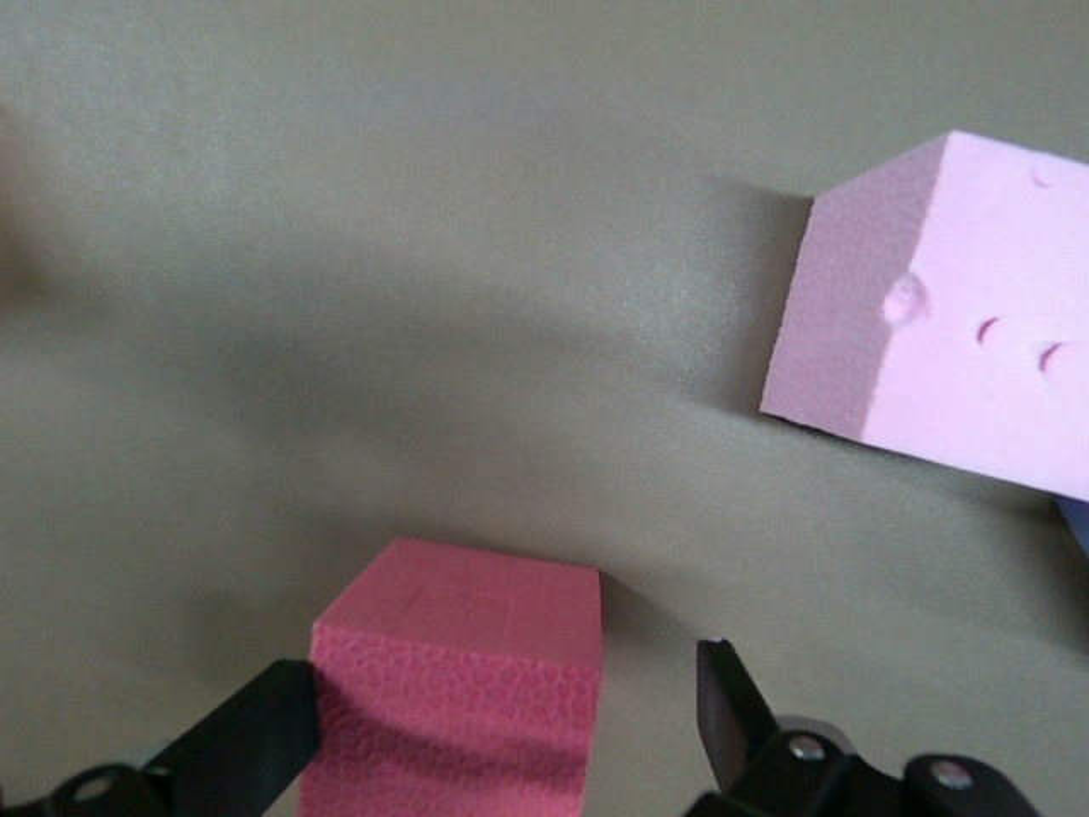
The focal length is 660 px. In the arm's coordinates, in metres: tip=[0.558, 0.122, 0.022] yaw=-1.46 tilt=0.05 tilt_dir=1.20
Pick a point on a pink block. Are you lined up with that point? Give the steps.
Pink block: pixel (455, 656)
Spot straight below the gripper: (504, 650)
Gap right in the picture ~ -0.006 m
Gap up in the picture ~ 0.015 m
Picture right, in the arm's axes = (cos(yaw), sin(yaw)) = (cos(-1.46), sin(-1.46)) = (0.111, -0.994)
Picture up, in the arm's axes = (-sin(yaw), cos(yaw)) = (0.994, 0.111)
Move = gap right * picture right + gap up * picture up = -0.006 * (0.111, -0.994) + 0.015 * (0.994, 0.111) = (0.014, 0.008) m
New position = tip + move = (0.558, 0.122) + (0.014, 0.008) = (0.572, 0.130) m
Distance to move = sqrt(0.014**2 + 0.008**2) = 0.016 m
Lined up (within 0.02 m)? 0.016 < 0.02, so yes
